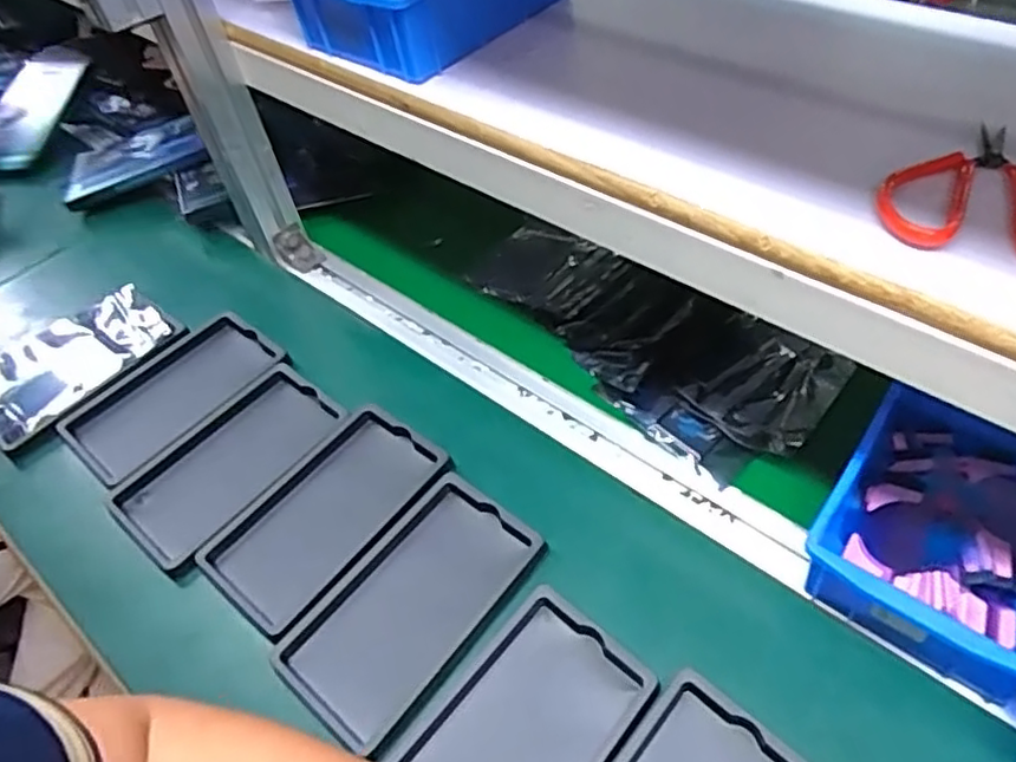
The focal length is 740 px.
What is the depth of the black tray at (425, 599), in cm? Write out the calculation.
Edges: (503, 513), (313, 714)
Physical size: about 17.7 cm
Apparent size = sqrt((503 - 313)^2 + (714 - 513)^2) = 277 px
Depth = focal length * physical size / apparent size = 740 * 17.7 / 277 = 47.3 cm
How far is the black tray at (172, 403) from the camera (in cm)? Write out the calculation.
Edges: (82, 463), (260, 337)
Physical size: about 17.9 cm
Apparent size = sqrt((260 - 82)^2 + (463 - 337)^2) = 218 px
Depth = focal length * physical size / apparent size = 740 * 17.9 / 218 = 60.8 cm
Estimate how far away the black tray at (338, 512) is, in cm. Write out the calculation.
Edges: (407, 429), (233, 605)
Physical size: about 17.5 cm
Apparent size = sqrt((407 - 233)^2 + (605 - 429)^2) = 247 px
Depth = focal length * physical size / apparent size = 740 * 17.5 / 247 = 52.4 cm
